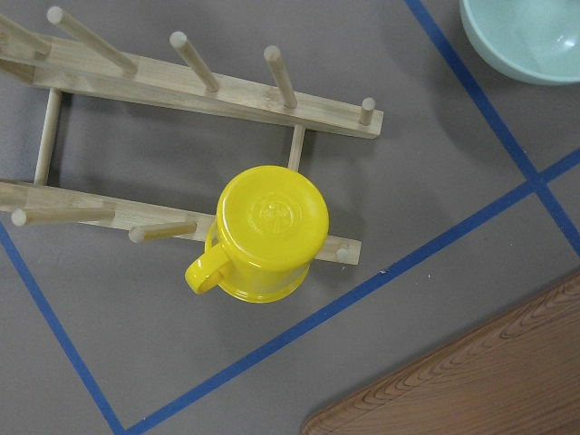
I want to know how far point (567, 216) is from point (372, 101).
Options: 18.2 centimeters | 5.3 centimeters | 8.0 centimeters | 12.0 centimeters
18.2 centimeters
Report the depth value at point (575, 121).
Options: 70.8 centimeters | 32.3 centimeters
32.3 centimeters
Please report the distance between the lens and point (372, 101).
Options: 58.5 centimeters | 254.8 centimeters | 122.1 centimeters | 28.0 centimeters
28.0 centimeters
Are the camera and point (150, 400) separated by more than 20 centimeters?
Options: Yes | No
Yes
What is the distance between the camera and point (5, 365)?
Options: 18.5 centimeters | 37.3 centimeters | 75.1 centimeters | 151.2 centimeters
37.3 centimeters
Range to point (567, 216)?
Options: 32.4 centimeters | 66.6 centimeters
32.4 centimeters
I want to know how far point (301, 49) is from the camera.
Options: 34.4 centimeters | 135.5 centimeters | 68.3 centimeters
34.4 centimeters
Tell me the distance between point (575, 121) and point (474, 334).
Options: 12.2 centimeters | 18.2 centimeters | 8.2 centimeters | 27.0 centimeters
18.2 centimeters
